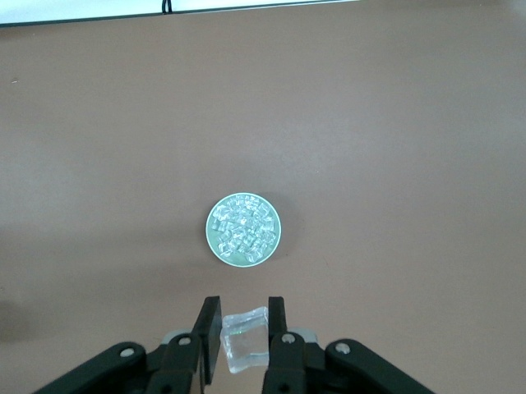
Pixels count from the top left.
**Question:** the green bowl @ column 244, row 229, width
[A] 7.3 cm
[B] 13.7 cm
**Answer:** B

